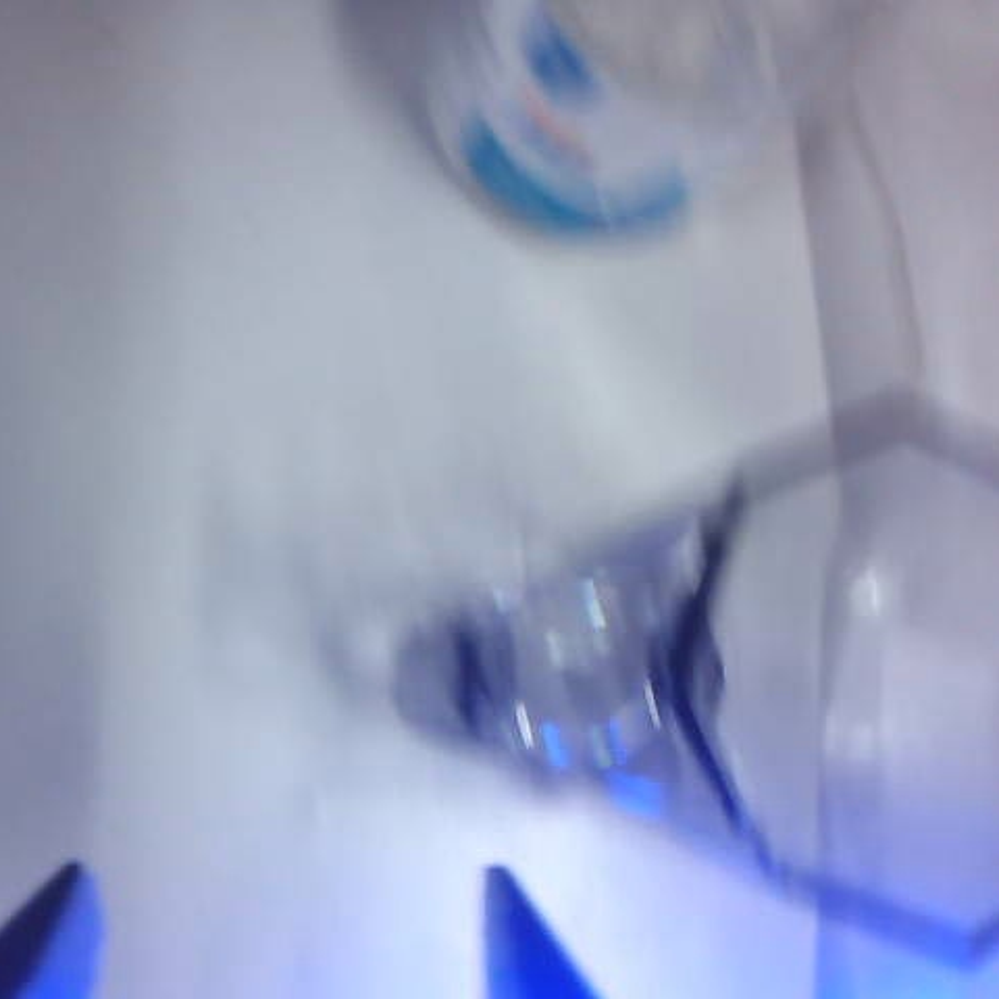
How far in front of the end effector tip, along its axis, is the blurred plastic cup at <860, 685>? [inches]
Around 5.2 inches forward.
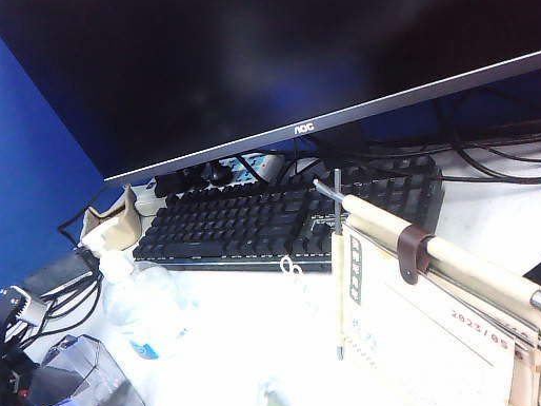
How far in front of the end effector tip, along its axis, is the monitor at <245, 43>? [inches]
Around 17.3 inches forward.
